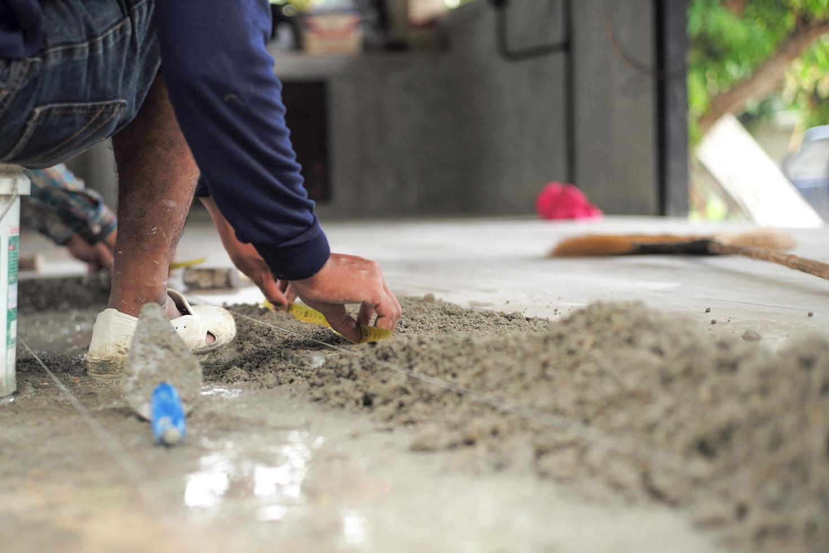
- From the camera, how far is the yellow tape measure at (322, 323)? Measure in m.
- The camera is 1.952 m from the yellow tape measure at (322, 323).
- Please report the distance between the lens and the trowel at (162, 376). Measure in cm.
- That's 154.0 cm.
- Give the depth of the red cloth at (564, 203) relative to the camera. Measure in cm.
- Approximately 492.9 cm.
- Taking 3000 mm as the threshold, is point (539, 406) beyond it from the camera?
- no
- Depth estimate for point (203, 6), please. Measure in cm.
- 146.3 cm.
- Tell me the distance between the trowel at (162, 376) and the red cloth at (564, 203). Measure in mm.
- Around 3549 mm.
